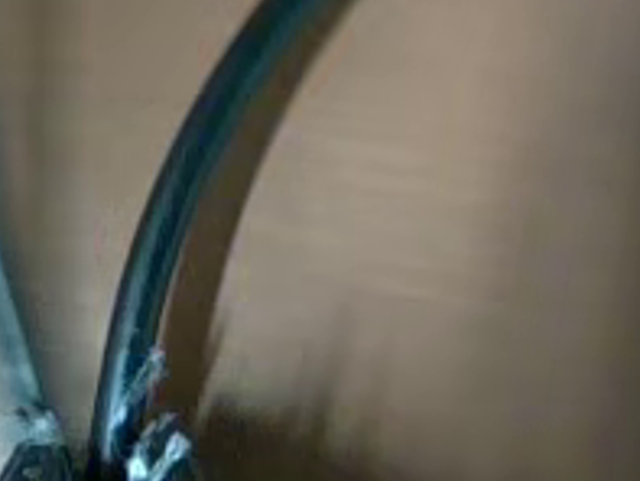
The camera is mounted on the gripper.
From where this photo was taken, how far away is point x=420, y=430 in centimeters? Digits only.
11.1

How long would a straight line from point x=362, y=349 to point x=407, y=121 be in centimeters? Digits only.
2.4

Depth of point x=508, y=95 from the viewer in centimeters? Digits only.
11.7

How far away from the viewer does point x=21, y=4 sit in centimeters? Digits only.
11.0

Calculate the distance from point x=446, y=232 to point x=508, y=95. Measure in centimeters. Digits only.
1.6

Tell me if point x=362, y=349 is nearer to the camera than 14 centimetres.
yes

